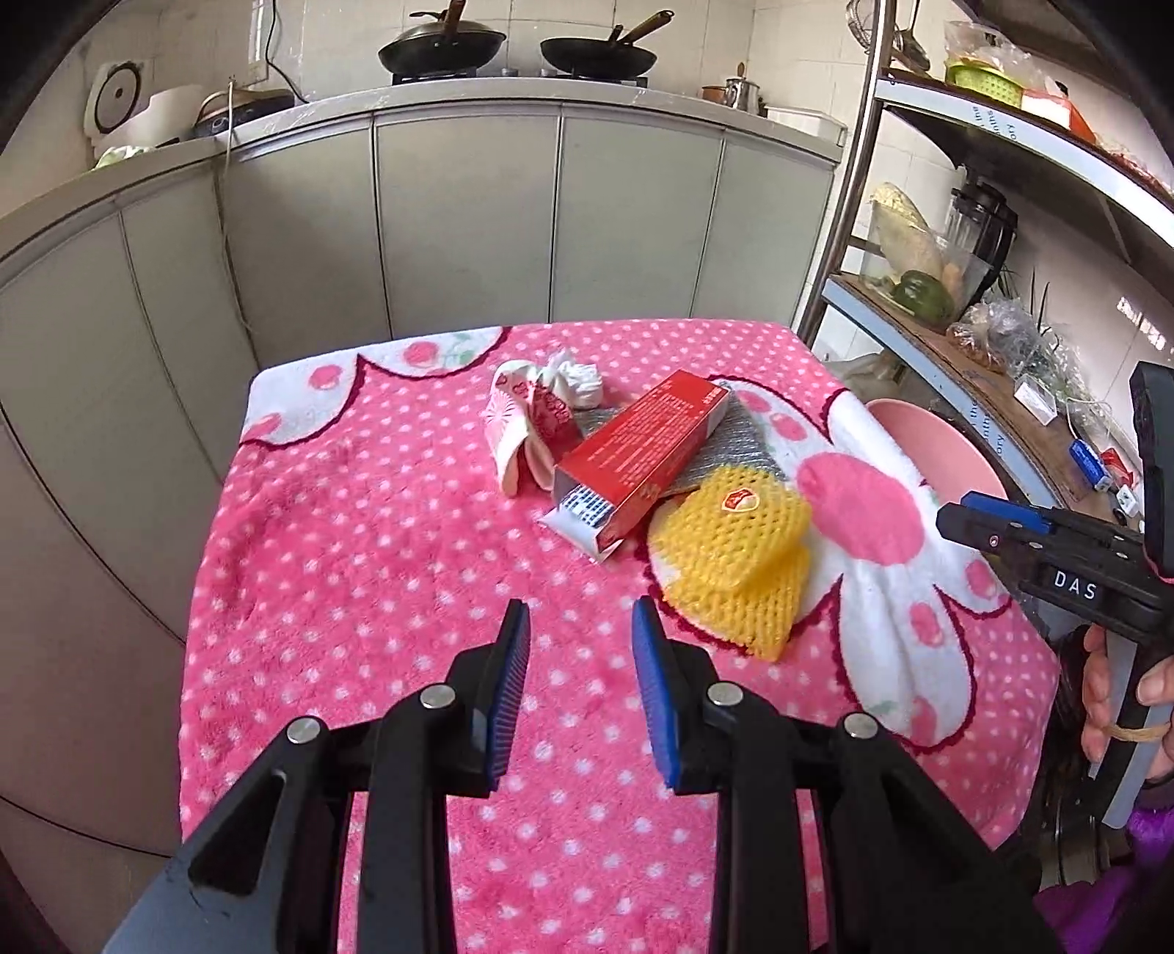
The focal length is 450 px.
I need the actual distance from the pink dotted blanket located at (365, 551) to the red toothpaste box located at (609, 481), not the on-screen one. No need to be exact.

Around 134 mm

Tell me how wide the red toothpaste box is. No need to be exact.

Around 50 mm

